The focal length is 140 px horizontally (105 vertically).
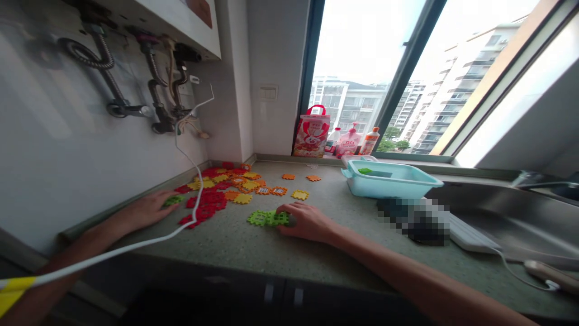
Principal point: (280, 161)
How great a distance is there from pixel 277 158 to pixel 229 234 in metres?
0.553

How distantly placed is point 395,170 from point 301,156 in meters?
0.429

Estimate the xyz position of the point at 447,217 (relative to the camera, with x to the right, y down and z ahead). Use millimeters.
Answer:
(400, 178, 334)

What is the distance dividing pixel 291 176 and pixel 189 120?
1.579ft

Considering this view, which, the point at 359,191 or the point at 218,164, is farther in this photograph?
the point at 218,164

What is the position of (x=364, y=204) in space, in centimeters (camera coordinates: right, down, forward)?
(27.0, 18.5, 44.7)

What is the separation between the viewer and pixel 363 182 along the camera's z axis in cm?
47.2

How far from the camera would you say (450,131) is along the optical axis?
838 mm

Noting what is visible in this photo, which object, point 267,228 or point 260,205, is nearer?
point 267,228

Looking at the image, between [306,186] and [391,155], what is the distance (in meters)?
0.712

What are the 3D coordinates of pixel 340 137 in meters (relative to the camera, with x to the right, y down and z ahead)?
(0.342, -0.176, 0.789)

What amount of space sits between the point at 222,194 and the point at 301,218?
0.290 meters

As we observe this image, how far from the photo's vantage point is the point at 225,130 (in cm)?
60.6

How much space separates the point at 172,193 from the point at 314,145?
0.637 metres

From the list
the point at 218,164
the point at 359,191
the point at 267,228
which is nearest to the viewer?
the point at 267,228

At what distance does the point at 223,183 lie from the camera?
0.541 m

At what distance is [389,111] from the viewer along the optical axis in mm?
714

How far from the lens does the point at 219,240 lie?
31.2 cm

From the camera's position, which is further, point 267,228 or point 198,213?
point 198,213

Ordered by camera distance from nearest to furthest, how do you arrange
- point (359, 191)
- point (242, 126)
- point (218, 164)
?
point (359, 191)
point (242, 126)
point (218, 164)

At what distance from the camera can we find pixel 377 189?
46.2 centimetres

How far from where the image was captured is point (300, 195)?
481mm

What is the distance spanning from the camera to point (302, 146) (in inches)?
29.46
